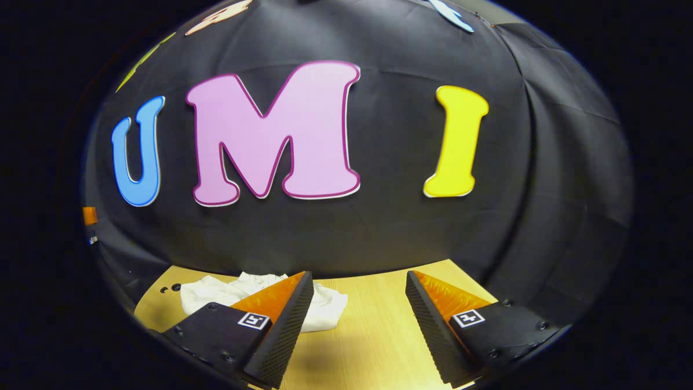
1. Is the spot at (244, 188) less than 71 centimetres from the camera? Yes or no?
Yes.
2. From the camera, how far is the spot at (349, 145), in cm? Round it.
34 centimetres.
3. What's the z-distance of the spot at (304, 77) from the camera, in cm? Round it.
27 centimetres.
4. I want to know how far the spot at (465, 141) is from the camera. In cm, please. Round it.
38 centimetres.
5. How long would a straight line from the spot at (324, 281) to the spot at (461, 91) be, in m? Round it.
0.72 metres.
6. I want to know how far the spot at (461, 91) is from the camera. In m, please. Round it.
0.33 metres.
